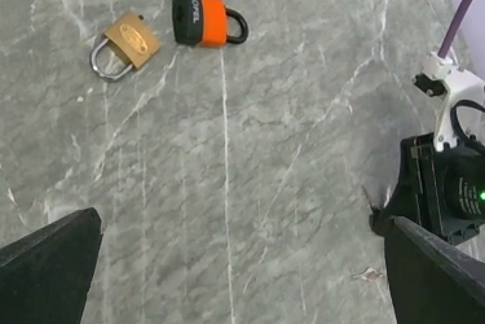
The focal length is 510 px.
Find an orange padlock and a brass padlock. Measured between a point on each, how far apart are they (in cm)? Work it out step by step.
Orange padlock: at (201, 13), depth ≈ 42.0 cm
Brass padlock: at (128, 38), depth ≈ 39.2 cm
Gap across the image ≈ 5.9 cm
Depth gap = 42.0 - 39.2 = 2.8 cm
Distance = √(gap across the image² + depth gap²) = √(5.9² + 2.8²) = 6.5 cm
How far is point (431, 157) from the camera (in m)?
0.417
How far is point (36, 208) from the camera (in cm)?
34.7
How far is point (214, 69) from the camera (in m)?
0.447
